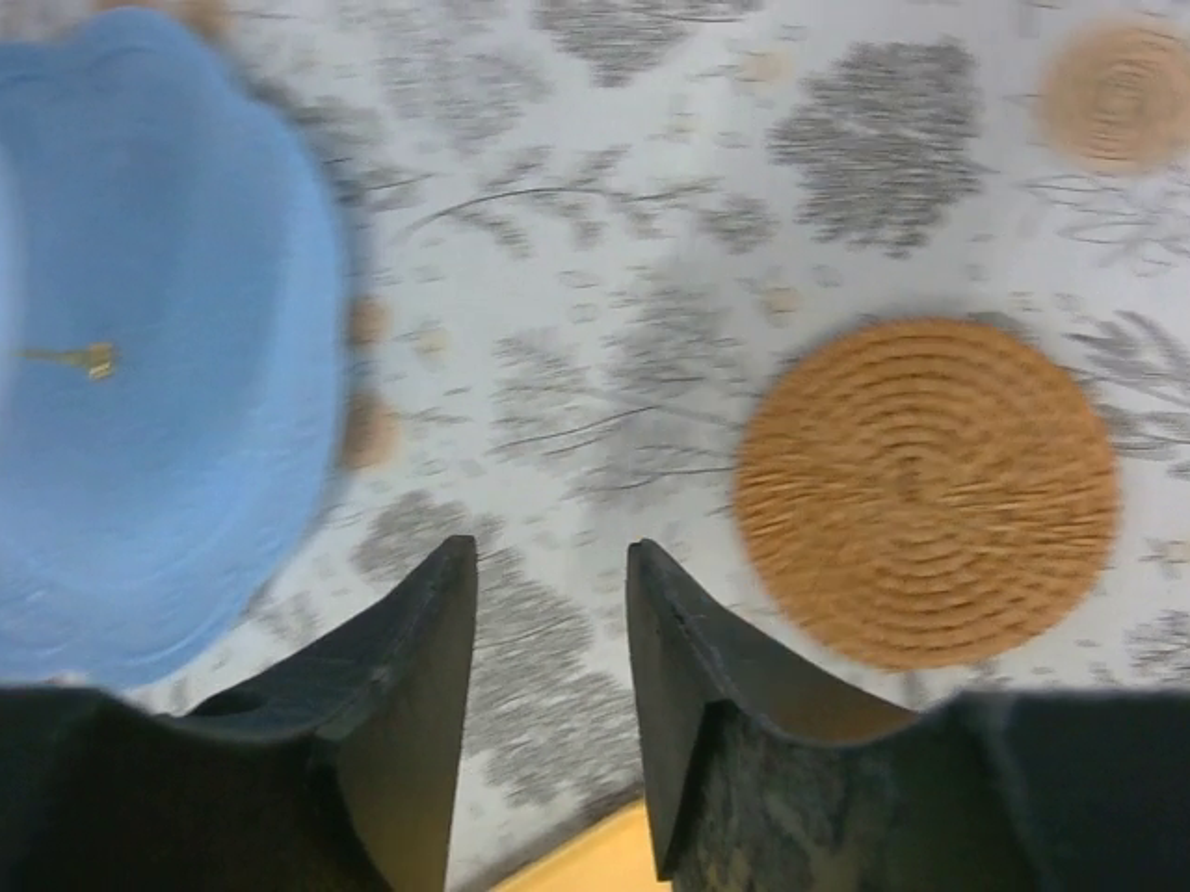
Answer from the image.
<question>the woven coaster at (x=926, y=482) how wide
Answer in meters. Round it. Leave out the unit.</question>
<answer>0.10</answer>
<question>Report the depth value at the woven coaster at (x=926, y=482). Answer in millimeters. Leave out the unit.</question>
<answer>224</answer>
